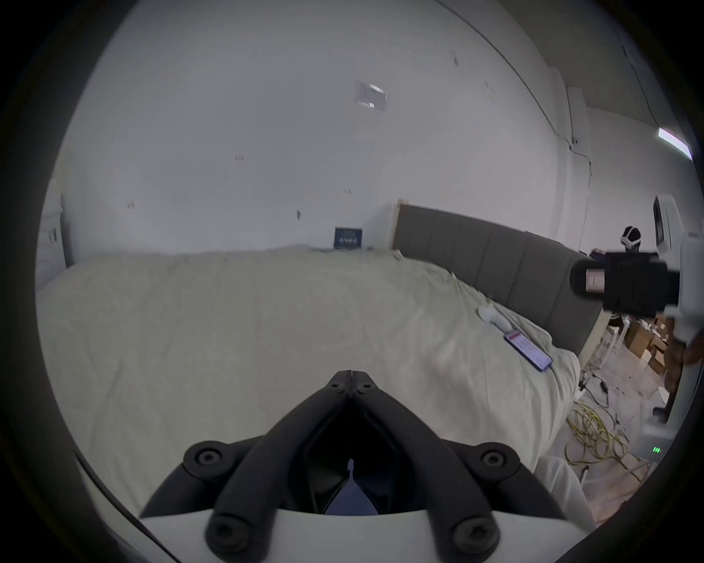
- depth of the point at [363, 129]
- Close to 39.4 inches.
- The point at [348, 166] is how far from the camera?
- The camera is 42.1 inches from the point at [348, 166].
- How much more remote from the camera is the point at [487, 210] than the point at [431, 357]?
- Something like 50.2 inches.
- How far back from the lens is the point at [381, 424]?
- Depth: 2.6 inches.
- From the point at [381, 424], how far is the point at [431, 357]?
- Around 15.7 inches.
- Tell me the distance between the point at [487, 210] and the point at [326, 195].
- It's about 62.8 inches.
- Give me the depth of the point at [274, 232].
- It's roughly 41.3 inches from the lens.
